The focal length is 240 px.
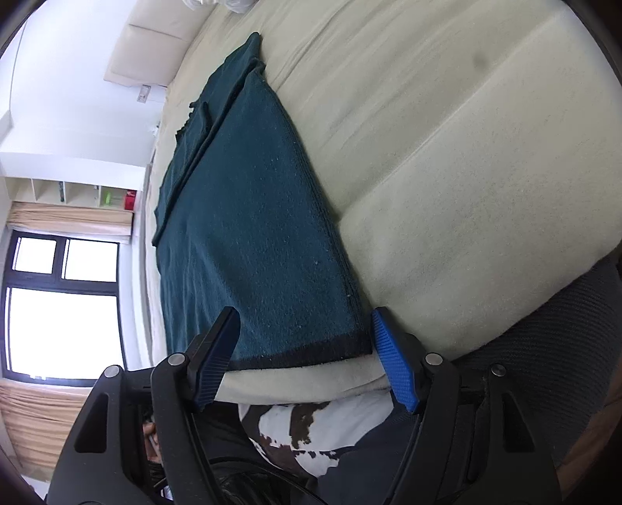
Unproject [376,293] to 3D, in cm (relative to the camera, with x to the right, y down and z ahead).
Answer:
(3.5, 2.2, 11.4)

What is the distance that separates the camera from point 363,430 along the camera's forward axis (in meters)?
0.184

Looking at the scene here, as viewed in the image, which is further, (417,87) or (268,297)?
(268,297)

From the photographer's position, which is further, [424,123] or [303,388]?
[303,388]

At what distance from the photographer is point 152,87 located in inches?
52.97

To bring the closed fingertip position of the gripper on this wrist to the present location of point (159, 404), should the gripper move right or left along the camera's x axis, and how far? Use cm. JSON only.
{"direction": "left", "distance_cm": 4.1}

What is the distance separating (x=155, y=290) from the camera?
52.2cm

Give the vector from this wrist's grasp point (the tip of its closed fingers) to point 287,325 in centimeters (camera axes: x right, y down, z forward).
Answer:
(-1.3, 1.5, 2.6)

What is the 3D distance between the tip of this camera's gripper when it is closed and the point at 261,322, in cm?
6.1

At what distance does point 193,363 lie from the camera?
2.66 inches

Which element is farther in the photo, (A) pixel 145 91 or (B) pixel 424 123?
(A) pixel 145 91

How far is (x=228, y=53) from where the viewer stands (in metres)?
0.341

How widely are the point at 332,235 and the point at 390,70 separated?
11.0 cm

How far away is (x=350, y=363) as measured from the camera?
0.400 ft

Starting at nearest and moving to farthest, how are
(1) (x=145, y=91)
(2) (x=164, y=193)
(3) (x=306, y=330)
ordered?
(3) (x=306, y=330) → (2) (x=164, y=193) → (1) (x=145, y=91)

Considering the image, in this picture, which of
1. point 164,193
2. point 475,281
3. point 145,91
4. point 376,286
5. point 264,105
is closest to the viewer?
point 475,281

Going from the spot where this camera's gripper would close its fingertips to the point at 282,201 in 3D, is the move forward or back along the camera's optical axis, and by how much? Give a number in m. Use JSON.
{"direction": "forward", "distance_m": 0.042}

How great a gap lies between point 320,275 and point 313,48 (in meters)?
0.192

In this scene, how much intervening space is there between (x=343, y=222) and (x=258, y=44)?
1.032 feet

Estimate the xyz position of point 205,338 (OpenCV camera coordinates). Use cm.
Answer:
(-3.8, 3.4, 8.2)

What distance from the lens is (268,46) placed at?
0.225 m

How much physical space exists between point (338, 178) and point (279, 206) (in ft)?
0.176

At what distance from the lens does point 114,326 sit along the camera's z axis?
169.8 cm

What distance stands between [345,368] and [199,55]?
1.104 metres

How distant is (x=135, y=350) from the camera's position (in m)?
1.732

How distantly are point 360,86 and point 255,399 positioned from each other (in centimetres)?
26.5

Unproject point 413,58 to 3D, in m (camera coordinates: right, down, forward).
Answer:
(0.064, -0.113, 0.098)
